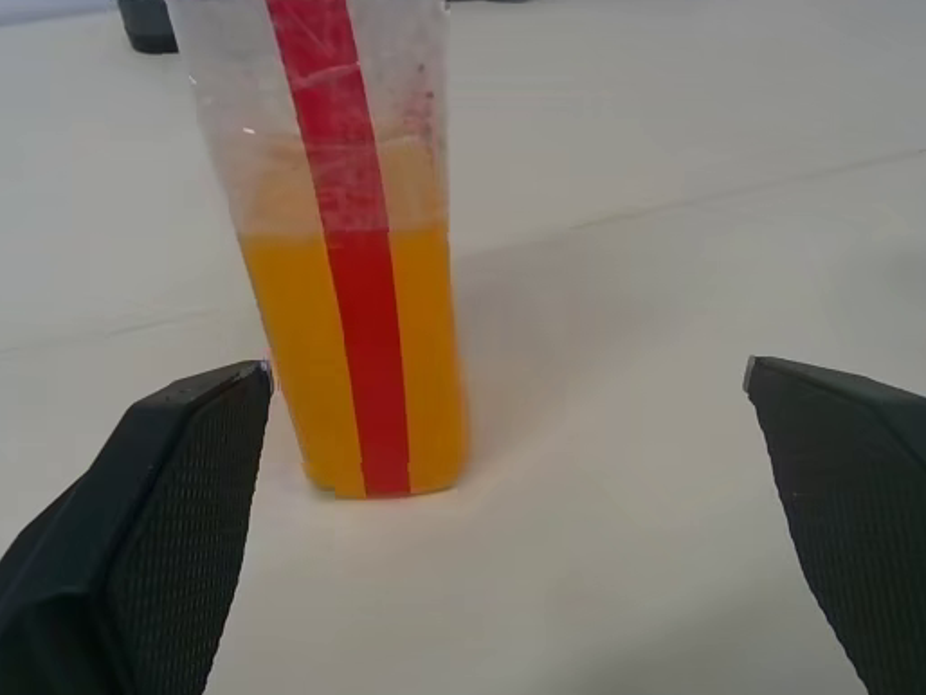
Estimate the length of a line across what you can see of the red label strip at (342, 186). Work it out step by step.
Real span ≈ 1.2 cm
Edge pixels: (316, 192), (380, 179)
Span in pixels = sqrt((380 - 316)^2 + (192 - 179)^2) = 65 px
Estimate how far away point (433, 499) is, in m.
0.185
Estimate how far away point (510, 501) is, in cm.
18.3
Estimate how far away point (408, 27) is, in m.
0.120
